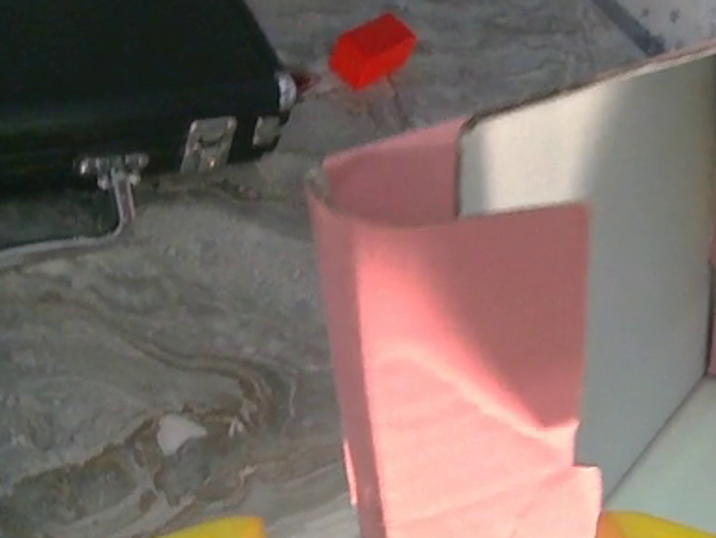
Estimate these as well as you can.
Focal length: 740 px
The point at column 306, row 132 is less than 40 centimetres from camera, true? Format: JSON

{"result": false}

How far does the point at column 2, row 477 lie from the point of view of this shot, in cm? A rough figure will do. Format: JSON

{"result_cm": 31}

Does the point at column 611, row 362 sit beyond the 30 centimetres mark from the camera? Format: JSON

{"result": false}

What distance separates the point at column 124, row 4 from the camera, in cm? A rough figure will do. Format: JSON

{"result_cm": 40}

